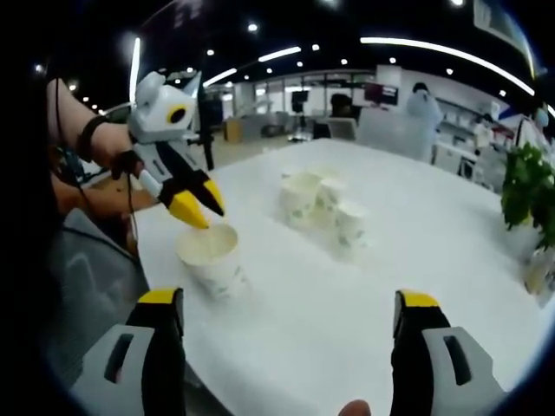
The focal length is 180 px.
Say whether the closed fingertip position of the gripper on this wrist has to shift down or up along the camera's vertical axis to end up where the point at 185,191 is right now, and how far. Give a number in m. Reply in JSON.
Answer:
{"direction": "up", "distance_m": 0.075}

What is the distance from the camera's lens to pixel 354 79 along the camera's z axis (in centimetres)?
404.7

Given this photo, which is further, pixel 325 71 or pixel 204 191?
pixel 325 71

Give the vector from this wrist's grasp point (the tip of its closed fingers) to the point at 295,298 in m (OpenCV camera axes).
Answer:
(-0.001, 0.060, 0.094)

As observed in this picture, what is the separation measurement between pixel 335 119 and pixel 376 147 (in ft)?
3.535

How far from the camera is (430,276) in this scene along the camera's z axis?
221 millimetres

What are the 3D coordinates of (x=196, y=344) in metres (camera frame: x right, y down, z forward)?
(-0.108, 0.160, 0.156)

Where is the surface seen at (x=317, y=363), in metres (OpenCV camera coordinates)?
(0.033, 0.163, 0.143)

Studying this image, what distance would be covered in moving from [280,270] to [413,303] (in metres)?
0.210

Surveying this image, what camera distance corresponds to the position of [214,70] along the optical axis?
4.065 metres

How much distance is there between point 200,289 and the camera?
0.757 ft

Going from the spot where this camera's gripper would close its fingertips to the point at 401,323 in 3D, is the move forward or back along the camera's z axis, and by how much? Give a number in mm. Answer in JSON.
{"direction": "back", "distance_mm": 61}

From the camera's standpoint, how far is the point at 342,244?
0.865ft

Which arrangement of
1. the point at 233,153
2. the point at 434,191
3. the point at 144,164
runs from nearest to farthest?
1. the point at 144,164
2. the point at 434,191
3. the point at 233,153

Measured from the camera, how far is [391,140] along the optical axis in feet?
3.056

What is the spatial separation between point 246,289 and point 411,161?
1.012 m

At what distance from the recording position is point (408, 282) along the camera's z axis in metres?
0.221

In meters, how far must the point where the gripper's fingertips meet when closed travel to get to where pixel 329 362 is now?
0.113

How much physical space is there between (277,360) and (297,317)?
0.062 m

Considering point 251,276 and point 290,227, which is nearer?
point 251,276

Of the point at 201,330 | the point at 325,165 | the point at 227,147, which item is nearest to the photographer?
the point at 201,330

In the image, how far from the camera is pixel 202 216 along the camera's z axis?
0.185 m

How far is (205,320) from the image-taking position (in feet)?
0.615

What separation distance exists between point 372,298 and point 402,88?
16.869ft

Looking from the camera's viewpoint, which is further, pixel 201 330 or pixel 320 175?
pixel 320 175

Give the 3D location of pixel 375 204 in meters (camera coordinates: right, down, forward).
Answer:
(0.224, -0.016, 0.427)

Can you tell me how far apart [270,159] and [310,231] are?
1.688 feet
